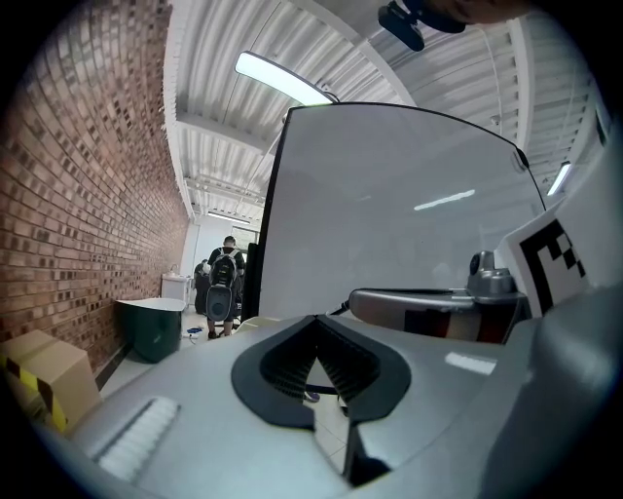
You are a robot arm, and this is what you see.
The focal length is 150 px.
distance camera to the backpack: 164.2 cm
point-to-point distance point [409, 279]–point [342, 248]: 15.7 cm
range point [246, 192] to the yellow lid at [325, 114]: Not in frame
